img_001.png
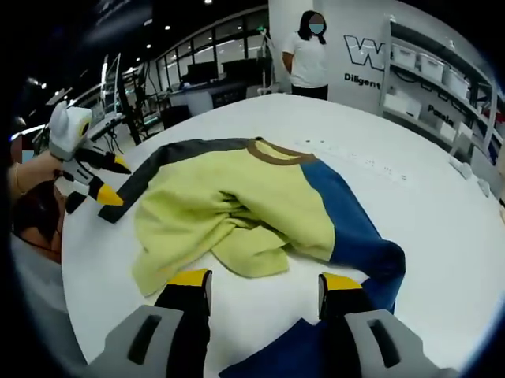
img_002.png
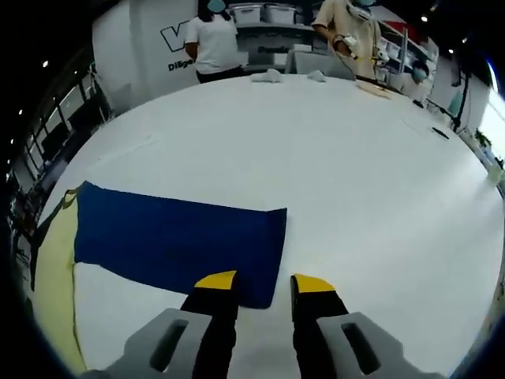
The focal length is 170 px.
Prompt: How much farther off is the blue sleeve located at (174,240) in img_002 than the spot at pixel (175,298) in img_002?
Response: Along the depth axis, the blue sleeve located at (174,240) in img_002 lies beyond the spot at pixel (175,298) in img_002 by 3.5 centimetres.

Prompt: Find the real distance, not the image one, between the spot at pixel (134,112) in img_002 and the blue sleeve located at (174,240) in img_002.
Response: Measured in 3D, the distance from the spot at pixel (134,112) in img_002 to the blue sleeve located at (174,240) in img_002 is 80.8 centimetres.

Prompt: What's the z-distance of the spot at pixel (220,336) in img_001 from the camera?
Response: Measured from the camera, the spot at pixel (220,336) in img_001 is 10.2 centimetres away.

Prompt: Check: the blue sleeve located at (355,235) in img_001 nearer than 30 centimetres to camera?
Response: Yep

